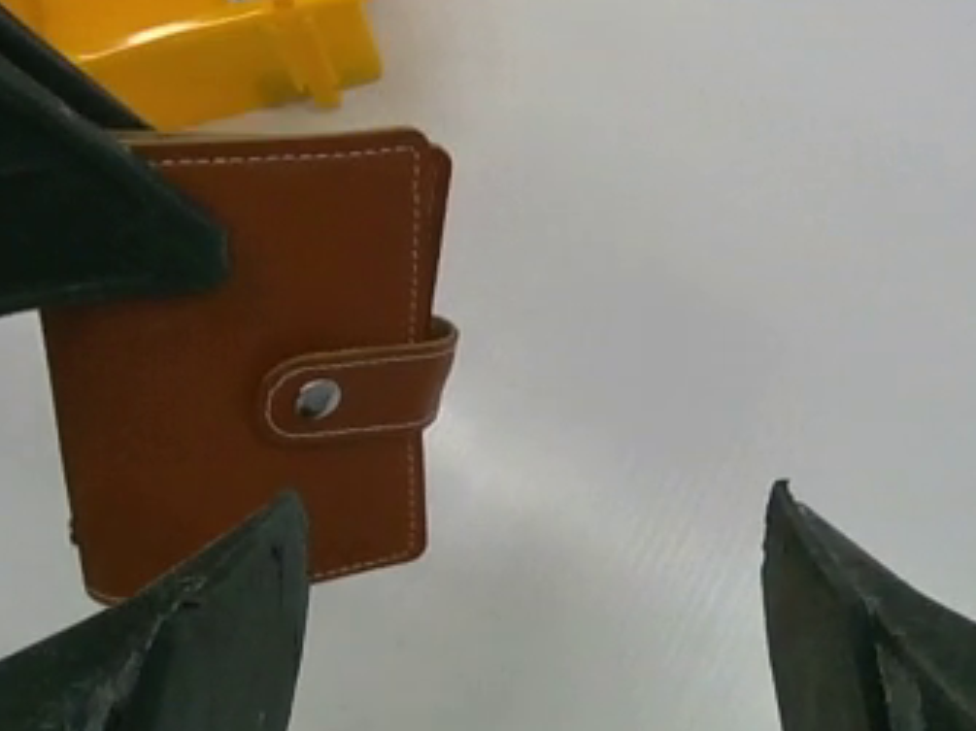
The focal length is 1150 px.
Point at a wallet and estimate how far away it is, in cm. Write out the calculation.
Location: (295, 377)
Edges: (49, 370), (451, 357)
Size in pixels = sqrt((451 - 49)^2 + (370 - 357)^2) = 402 px
Physical size: about 7.7 cm
Distance from the camera = focal length * physical size / size in pixels = 1150 * 7.7 / 402 = 22.0 cm
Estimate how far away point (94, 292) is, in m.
0.20
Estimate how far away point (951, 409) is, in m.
0.46
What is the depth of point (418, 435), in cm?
24.6
